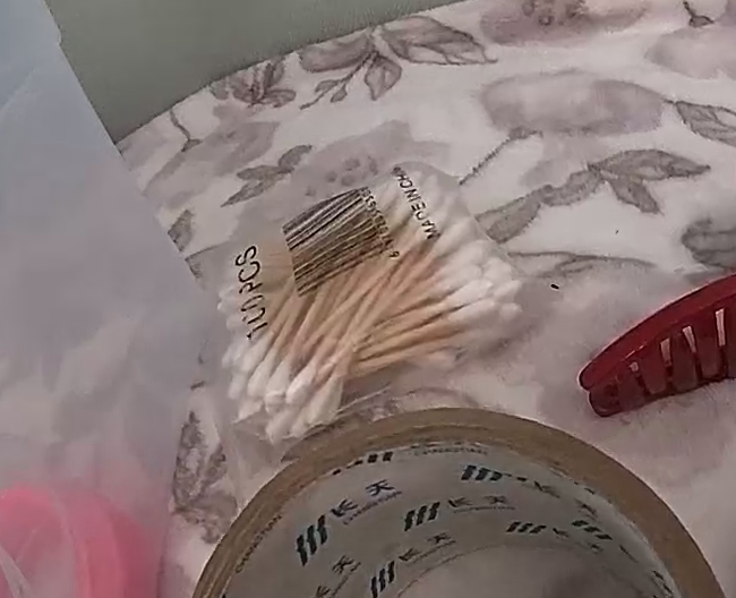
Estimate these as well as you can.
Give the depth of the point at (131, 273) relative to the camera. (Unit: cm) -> Its depth is about 18.7 centimeters.
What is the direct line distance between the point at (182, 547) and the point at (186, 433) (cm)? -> The distance is about 3.6 centimeters.
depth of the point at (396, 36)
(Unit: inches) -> It's 11.4 inches away.
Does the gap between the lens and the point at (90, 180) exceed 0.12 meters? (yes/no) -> Yes
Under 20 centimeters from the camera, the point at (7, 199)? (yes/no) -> Yes
